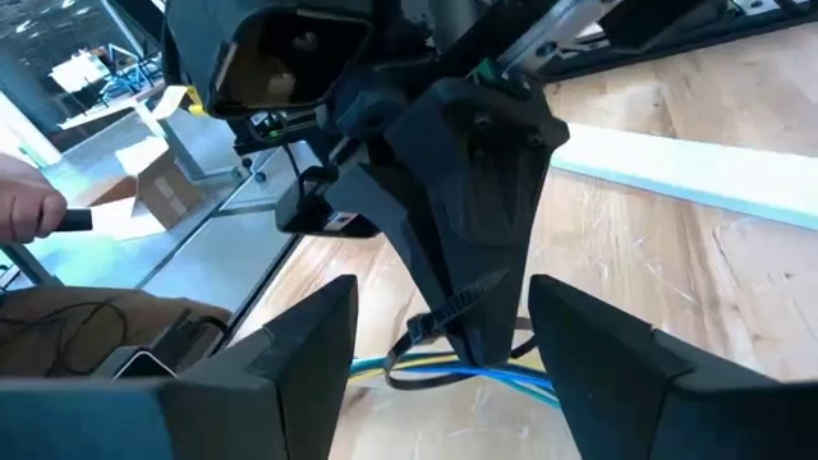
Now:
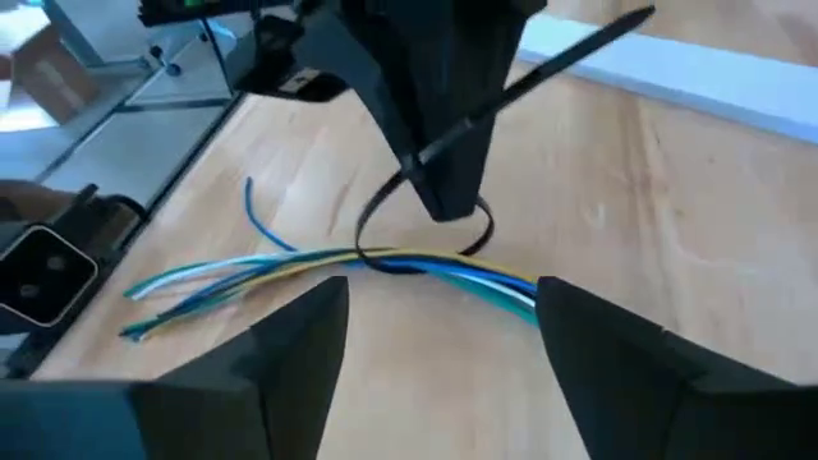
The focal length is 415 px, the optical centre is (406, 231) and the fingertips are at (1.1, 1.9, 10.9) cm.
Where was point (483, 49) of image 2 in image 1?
[506, 187]
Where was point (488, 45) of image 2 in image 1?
[511, 183]
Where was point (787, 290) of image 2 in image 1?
out of view
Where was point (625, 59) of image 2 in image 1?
[674, 166]
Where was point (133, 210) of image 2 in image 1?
[218, 327]
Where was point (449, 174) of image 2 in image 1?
[476, 322]
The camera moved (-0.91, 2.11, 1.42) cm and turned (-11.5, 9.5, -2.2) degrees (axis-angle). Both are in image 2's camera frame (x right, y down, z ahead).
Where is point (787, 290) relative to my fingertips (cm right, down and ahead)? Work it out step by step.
Match in image 1: out of view, so can't triangulate
Estimated depth ≈ 16.1 cm
Right of the camera ≈ 15.0 cm
Down from the camera ≈ 2.3 cm
From the fingertips = (right, down, depth) - fingertips = (15.0, 2.3, 16.1) - (1.1, 1.9, 10.9) = (13.9, 0.4, 5.2) cm
Between the fingers? no
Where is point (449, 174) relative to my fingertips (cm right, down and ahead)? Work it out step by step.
Match in image 1: (476, 322)
Lens distortion: small
Without the rotation = (476, 322) rotated by (11.5, -9.5, 2.2) degrees = (404, 238)
Shift in y = 238 - 174 = 64 px
Pixels from centre = 238 - 231 = 7 px
Depth = (focal length · move down - pixels from centre · move ahead) / shift = (415 · 2.11 - 7 · 1.42) / 64 = (875.65 - 9.94) / 64 = 865.71 / 64 = 13.5 cm
Right of the camera = (x - centre x) · depth / focal length = (449 - 406) · 13.5 / 415 = 1.4 cm
Down from the camera = (y - centre y) · depth / focal length = (174 - 231) · 13.5 / 415 = -1.9 cm
From the fingertips = (right, down, depth) - fingertips = (1.4, -1.9, 13.5) - (1.1, 1.9, 10.9) = (0.3, -3.8, 2.6) cm
Between the fingers? no
